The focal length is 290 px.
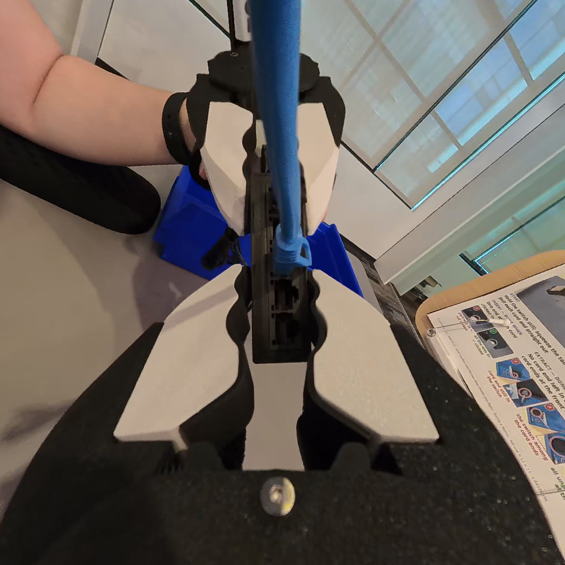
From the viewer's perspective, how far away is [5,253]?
0.830ft

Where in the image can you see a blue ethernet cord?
(276,100)

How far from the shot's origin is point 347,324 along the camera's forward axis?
9.3 cm

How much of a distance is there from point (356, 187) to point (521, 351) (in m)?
3.033

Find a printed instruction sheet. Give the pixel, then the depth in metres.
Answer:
(546,409), 0.309 metres

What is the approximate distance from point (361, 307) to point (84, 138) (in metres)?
0.353

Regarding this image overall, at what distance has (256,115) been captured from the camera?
0.196 m

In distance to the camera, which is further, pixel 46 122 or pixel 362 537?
pixel 46 122

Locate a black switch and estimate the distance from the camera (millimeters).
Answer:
(279,323), 116 millimeters

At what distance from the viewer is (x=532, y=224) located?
372.5cm

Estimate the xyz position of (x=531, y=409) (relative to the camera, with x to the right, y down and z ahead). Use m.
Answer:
(0.275, 0.141, 0.315)

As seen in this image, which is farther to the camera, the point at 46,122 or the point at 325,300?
the point at 46,122

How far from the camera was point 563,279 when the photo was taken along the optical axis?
15.00 inches

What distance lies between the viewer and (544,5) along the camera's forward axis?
2368 mm

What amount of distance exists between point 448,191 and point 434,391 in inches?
150.05

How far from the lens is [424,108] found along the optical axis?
2772 mm

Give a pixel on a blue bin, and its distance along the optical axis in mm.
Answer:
(192,234), 341 mm

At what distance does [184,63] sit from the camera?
7.623 feet

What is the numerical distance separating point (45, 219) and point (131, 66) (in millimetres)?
2722

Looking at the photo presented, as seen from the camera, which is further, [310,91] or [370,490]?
[310,91]

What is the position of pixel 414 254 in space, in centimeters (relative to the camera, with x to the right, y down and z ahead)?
(153.1, -30.9, 335.8)
